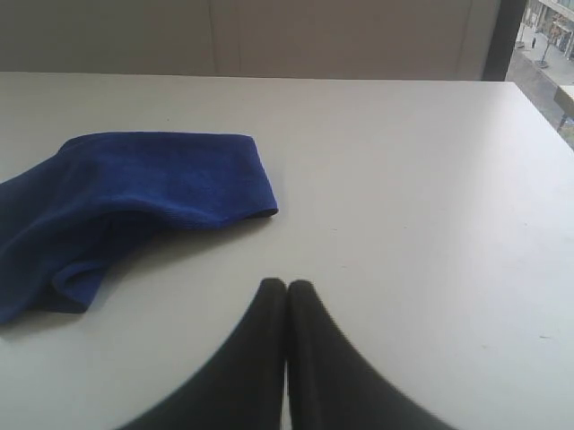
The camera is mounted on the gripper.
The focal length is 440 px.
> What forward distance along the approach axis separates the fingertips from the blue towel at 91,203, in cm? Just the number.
21.3
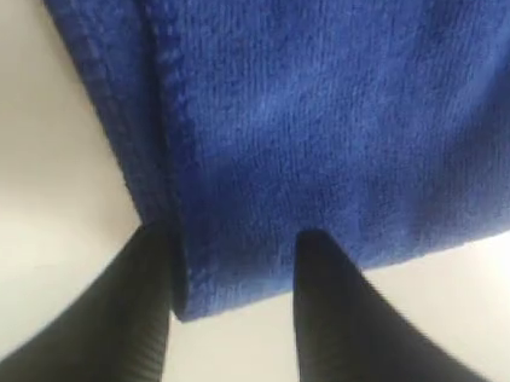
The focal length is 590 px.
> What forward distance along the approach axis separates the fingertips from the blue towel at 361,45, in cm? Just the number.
2.1
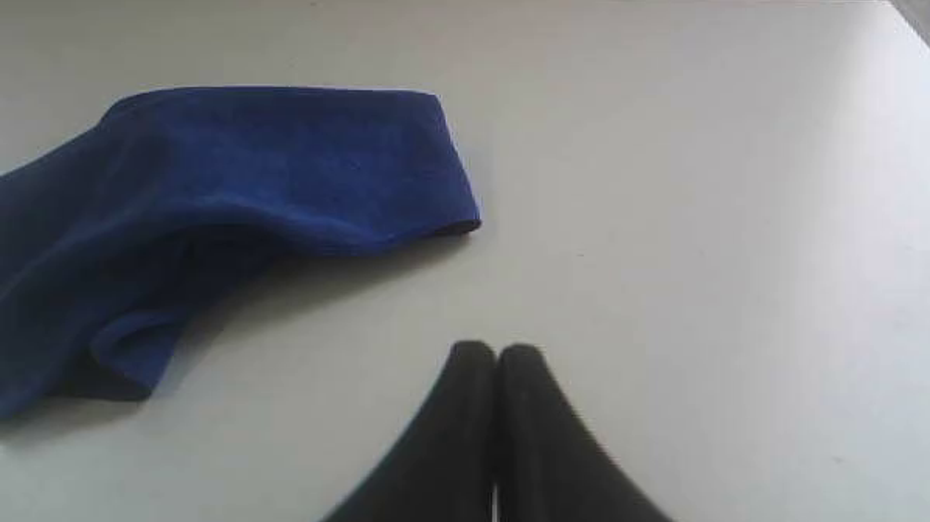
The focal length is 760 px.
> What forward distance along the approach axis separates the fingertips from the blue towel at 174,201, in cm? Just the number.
21.9
